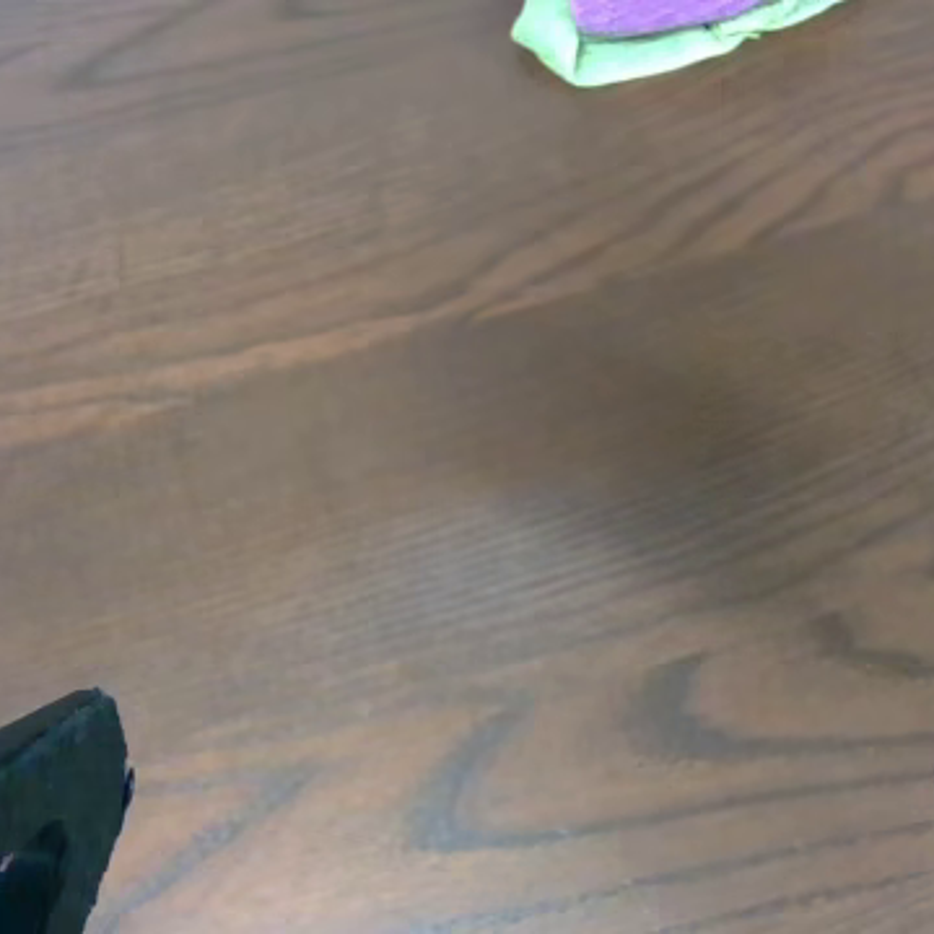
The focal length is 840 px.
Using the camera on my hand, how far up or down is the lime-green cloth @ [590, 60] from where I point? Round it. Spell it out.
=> Three inches up
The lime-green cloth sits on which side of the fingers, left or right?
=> Right
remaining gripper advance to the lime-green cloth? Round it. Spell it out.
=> Seventeen inches
